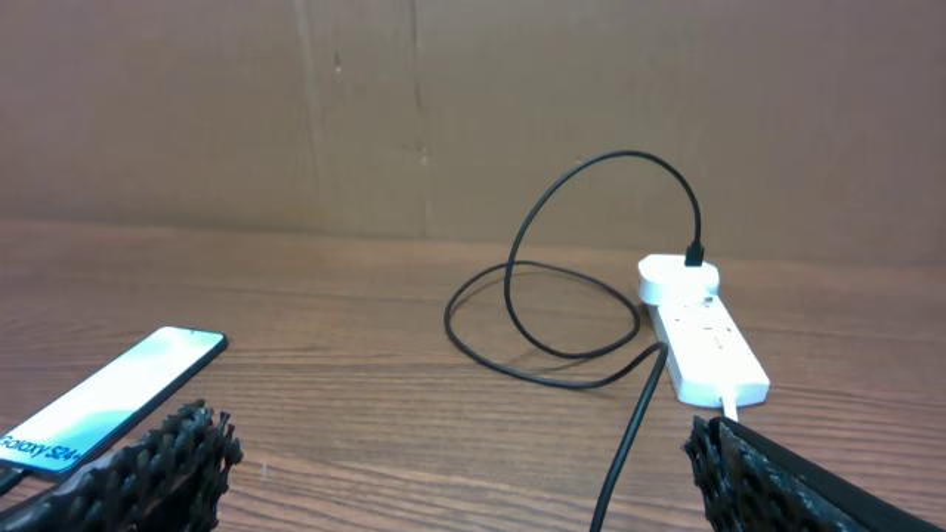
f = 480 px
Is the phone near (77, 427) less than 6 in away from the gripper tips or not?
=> No.
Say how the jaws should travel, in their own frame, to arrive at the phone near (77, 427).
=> 11.0 in left, 6.9 in down, 7.3 in forward.
